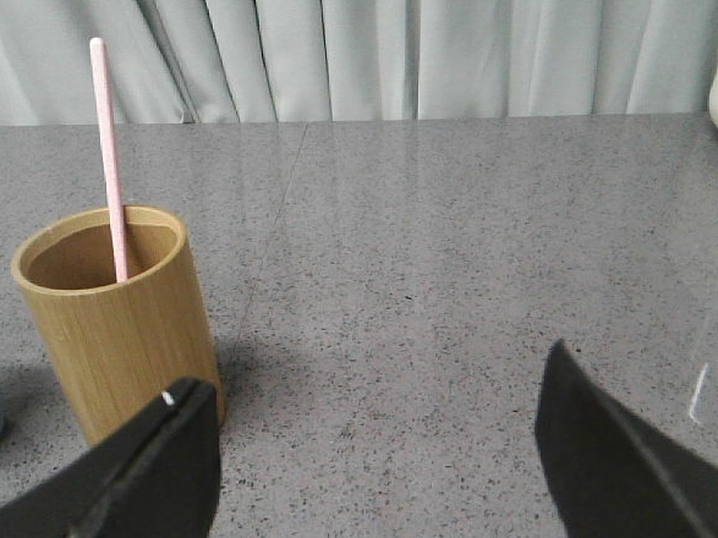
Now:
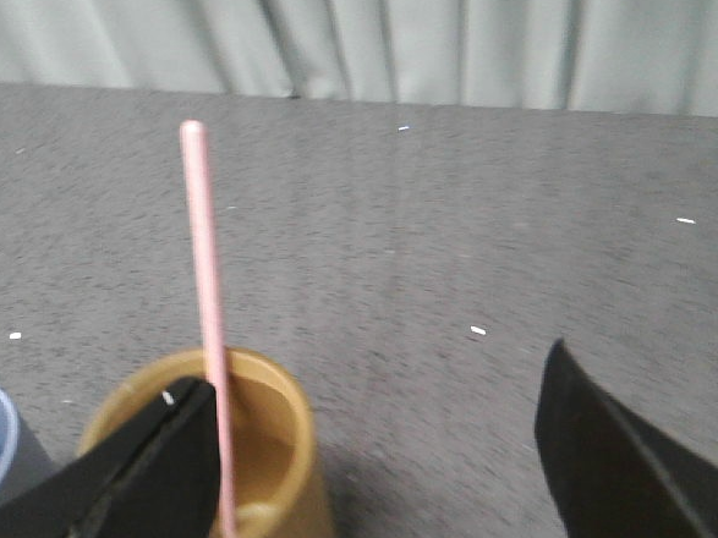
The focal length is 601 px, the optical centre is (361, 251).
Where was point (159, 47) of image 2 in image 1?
[64, 85]
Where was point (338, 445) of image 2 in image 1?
[224, 336]
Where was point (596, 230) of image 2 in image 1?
[433, 191]
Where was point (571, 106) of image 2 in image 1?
[417, 117]
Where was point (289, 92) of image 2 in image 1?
[183, 118]
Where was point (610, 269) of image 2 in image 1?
[443, 213]
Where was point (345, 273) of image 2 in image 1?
[232, 232]
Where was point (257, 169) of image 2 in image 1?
[155, 171]
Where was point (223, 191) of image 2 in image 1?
[124, 188]
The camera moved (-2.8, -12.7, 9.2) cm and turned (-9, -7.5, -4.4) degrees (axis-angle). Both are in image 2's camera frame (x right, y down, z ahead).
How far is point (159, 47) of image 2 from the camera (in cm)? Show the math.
Match in image 1: (64, 85)
Lens distortion: small
Corrected for the turn = (64, 85) rotated by (9, 7.5, 4.4) degrees = (159, -30)
Shift in y = -30 − 47 = -77 px
Pixels from centre = -30 − 251 = -281 px
Depth = (focal length × move down − pixels from centre × move ahead) / shift = (601 × (-12.7) − (-281) × 9.2) / (-77) = (-7632.7 − (-2585.2)) / (-77) = -5047.5 / (-77) = 65.6 cm
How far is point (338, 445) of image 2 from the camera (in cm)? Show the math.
Match in image 1: (224, 336)
Lens distortion: small
Corrected for the turn = (224, 336) rotated by (9, 7.5, 4.4) degrees = (303, 233)
Shift in y = 233 − 445 = -212 px
Pixels from centre = 233 − 251 = -18 px
Depth = (focal length × move down − pixels from centre × move ahead) / shift = (601 × (-12.7) − (-18) × 9.2) / (-212) = (-7632.7 − (-165.6)) / (-212) = -7467.1 / (-212) = 35.2 cm
